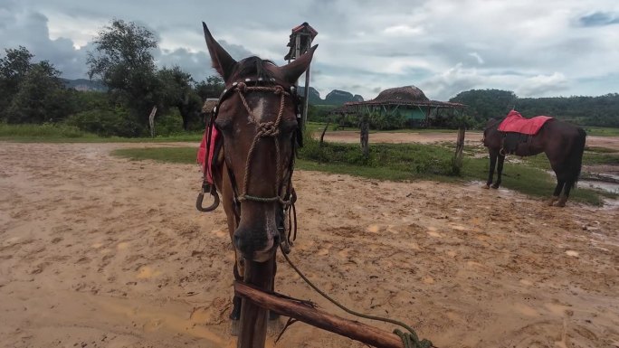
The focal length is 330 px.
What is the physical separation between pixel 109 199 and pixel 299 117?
598 centimetres

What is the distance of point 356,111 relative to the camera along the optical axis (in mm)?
34906

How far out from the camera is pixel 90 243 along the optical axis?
4.53m

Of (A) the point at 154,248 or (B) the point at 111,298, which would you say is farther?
(A) the point at 154,248

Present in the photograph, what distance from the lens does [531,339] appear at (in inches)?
119

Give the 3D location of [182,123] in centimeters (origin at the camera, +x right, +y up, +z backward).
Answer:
(-1183, 471, -3042)

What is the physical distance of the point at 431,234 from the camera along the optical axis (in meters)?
5.42

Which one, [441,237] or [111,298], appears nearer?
[111,298]

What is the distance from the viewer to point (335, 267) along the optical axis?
14.0 ft

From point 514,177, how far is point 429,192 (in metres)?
4.51

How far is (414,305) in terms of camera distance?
11.4 ft

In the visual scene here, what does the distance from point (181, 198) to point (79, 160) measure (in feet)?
18.6

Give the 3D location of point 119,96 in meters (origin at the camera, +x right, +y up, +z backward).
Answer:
(-15.31, 6.28, -26.41)

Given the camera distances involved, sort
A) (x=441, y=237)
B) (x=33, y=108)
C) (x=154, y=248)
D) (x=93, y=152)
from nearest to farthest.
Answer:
(x=154, y=248) → (x=441, y=237) → (x=93, y=152) → (x=33, y=108)

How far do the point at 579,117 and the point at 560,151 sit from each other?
6433cm

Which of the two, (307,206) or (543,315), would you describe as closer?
(543,315)

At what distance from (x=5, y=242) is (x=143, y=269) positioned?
2131 mm

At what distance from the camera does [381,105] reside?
32375 mm

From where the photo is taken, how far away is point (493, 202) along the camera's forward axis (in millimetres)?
7609

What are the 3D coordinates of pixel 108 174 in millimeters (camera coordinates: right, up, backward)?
(-5229, -24, -8492)

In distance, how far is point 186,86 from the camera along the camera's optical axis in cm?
2916

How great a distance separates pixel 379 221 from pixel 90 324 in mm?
4415

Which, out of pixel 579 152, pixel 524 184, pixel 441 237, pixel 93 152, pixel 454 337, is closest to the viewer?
pixel 454 337
